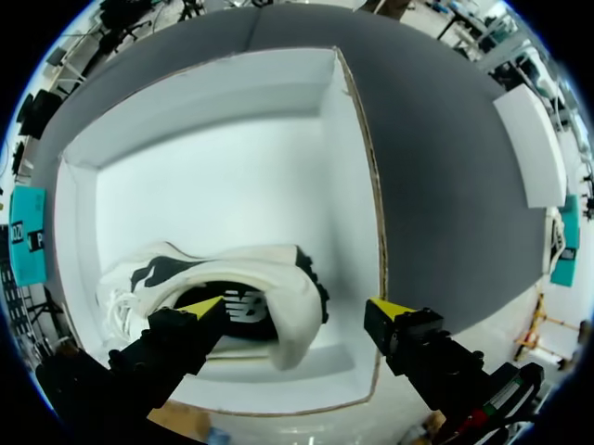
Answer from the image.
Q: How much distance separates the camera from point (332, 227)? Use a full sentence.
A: Point (332, 227) is at a depth of 0.206 metres.
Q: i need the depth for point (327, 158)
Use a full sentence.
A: The camera is separated from point (327, 158) by 0.203 metres.
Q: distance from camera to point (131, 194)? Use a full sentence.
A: Point (131, 194) sits 0.194 metres from the camera.
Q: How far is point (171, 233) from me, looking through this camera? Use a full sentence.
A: In camera coordinates, point (171, 233) has a depth of 0.198 metres.
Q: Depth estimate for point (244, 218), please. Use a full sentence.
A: Seen from the camera, point (244, 218) lies at a depth of 0.202 metres.
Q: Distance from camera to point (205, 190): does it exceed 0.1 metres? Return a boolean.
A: true
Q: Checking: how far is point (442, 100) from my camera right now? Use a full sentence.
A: Point (442, 100) lies at roughly 0.220 metres from the camera.
